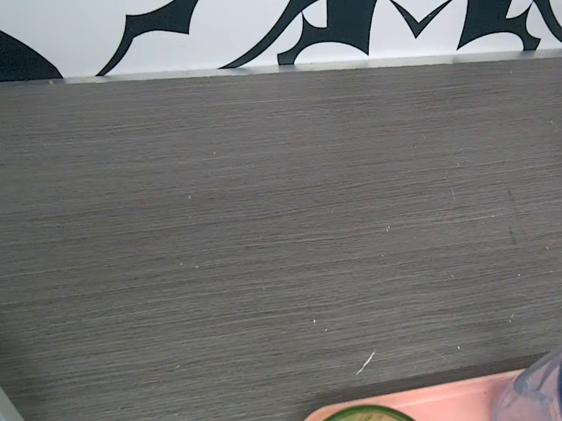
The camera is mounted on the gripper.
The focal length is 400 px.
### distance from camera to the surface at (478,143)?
around 42.7 centimetres

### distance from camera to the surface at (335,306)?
around 36.3 centimetres

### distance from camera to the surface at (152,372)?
around 35.8 centimetres

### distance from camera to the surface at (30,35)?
around 51.7 centimetres

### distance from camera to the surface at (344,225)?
around 39.9 centimetres

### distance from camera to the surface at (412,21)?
around 48.7 centimetres

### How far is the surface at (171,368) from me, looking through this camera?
around 35.7 centimetres

